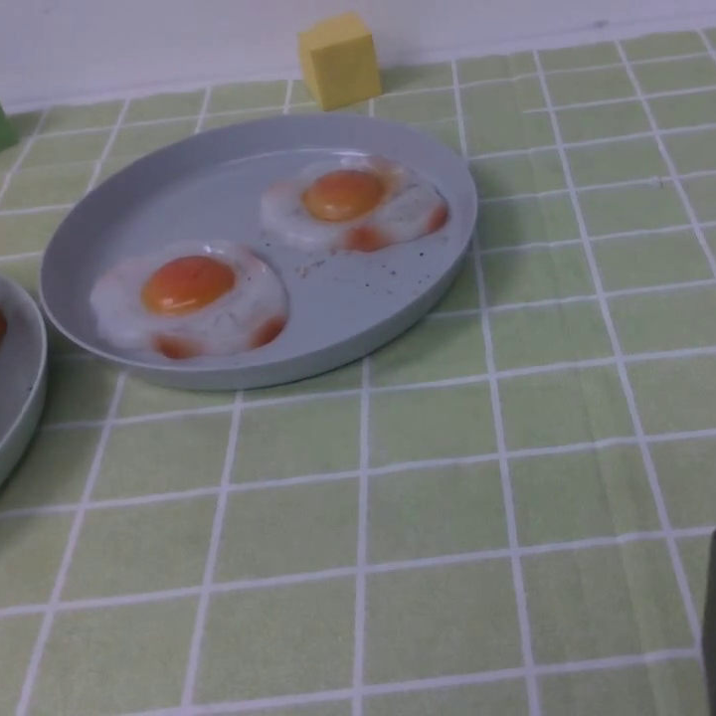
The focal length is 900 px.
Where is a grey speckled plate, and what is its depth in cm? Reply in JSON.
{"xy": [184, 195], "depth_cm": 44.2}
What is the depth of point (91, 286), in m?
0.392
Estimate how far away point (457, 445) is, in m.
0.313
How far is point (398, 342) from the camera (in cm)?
35.6
